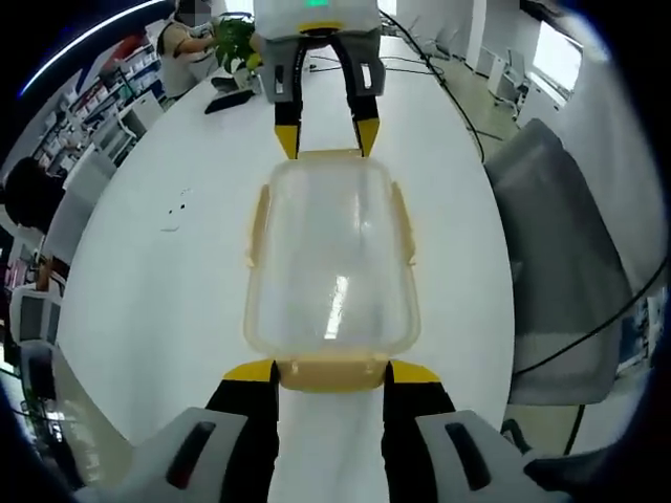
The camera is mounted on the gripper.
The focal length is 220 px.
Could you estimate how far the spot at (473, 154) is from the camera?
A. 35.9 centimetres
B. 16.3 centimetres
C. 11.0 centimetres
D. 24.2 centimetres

A

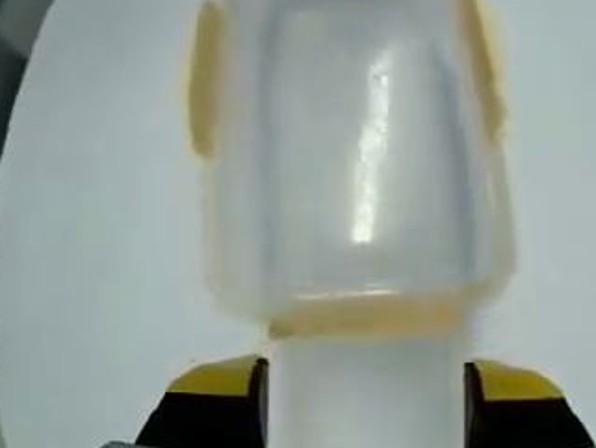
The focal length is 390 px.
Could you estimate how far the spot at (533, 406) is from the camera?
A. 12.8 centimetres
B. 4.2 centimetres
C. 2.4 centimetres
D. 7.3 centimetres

D

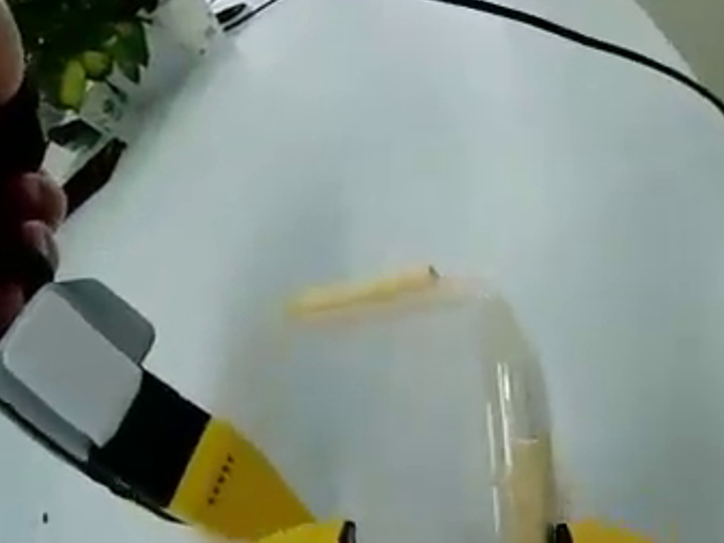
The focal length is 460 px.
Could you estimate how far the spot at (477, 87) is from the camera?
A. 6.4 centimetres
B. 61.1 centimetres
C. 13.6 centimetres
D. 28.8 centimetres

D

